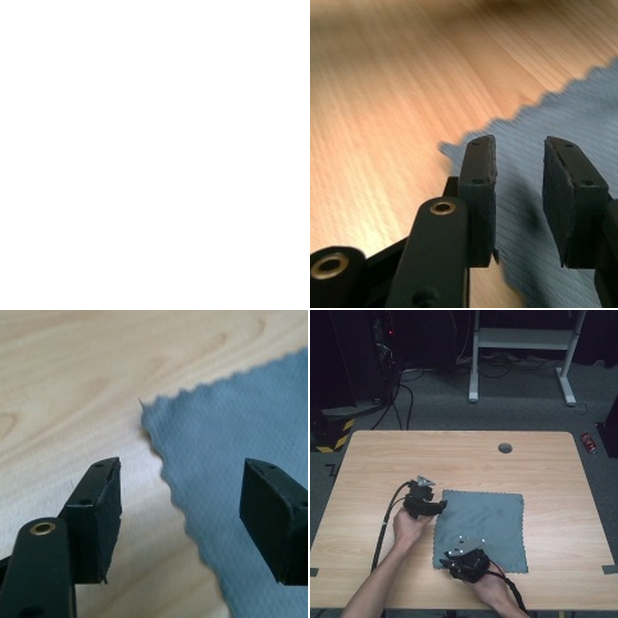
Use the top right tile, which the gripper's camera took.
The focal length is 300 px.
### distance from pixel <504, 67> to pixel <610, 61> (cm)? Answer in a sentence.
The distance separating pixel <504, 67> and pixel <610, 61> is roughly 5.4 cm.

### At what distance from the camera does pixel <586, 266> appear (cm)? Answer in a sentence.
The camera sees pixel <586, 266> at a depth of 7.6 cm.

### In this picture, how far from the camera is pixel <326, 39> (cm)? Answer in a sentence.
Seen from the camera, pixel <326, 39> lies at a depth of 18.0 cm.

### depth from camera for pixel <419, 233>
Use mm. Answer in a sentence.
Relative to the camera, pixel <419, 233> sits at a depth of 65 mm.

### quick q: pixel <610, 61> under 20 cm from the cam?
Yep.

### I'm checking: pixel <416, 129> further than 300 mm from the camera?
Nope.

